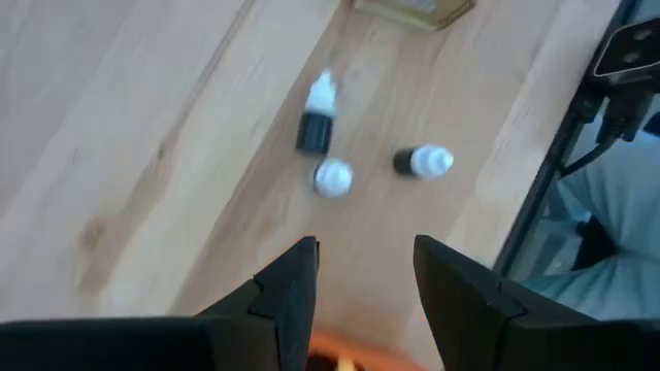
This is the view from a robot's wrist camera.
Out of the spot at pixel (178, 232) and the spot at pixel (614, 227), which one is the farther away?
The spot at pixel (614, 227) is the more distant one.
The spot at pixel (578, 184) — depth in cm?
That's 69.5 cm.
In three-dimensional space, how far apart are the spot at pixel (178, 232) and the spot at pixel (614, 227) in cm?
The distance is about 79.7 cm.
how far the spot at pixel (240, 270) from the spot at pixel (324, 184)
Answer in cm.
Approximately 7.6 cm.
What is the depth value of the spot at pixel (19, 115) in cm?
16.8 cm from the camera.
